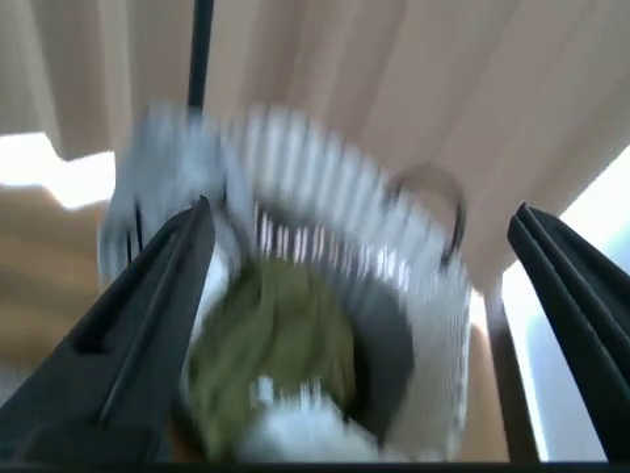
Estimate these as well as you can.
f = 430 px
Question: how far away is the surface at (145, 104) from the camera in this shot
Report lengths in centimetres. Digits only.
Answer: 87.5

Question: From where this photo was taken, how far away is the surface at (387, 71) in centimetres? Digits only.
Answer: 81.4

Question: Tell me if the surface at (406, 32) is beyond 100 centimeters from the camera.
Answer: No

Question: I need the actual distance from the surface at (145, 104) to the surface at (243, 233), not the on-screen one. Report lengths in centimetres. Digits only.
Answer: 56.1

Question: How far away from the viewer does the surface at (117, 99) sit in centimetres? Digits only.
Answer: 88.3

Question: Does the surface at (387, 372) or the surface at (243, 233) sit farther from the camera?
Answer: surface at (387, 372)

